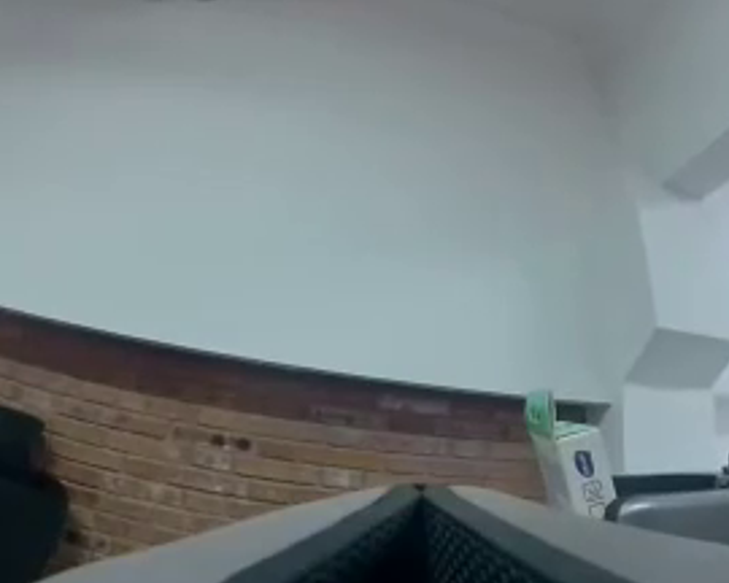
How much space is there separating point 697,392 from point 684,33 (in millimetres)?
1277

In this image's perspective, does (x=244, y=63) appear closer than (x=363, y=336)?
No

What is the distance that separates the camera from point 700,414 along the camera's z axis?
1055 mm

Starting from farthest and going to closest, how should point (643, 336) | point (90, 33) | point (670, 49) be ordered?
point (90, 33) → point (670, 49) → point (643, 336)

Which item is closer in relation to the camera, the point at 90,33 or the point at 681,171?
the point at 681,171

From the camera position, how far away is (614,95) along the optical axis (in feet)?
4.771

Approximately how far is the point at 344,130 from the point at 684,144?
1150mm

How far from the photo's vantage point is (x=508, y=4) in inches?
63.30

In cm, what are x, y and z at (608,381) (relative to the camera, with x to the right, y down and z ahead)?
(75.4, 29.0, 112.1)

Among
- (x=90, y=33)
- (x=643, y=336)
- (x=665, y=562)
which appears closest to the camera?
(x=665, y=562)

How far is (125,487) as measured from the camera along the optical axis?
3.330ft

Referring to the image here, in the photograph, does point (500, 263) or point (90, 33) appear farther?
point (90, 33)

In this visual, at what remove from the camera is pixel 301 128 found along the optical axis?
1.291 metres

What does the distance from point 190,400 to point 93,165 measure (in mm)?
798

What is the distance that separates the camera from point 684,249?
42.28 inches

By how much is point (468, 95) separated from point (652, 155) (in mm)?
728

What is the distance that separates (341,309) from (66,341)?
858 mm

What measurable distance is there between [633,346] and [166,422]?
1.375 metres

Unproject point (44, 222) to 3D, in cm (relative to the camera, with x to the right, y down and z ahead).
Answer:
(-98.2, -20.0, 108.2)

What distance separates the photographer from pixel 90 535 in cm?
95.4

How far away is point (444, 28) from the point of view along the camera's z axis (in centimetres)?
156.6

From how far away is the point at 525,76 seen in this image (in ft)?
5.015

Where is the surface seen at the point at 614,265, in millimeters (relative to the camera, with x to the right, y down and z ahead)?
(816, -81, 1185)
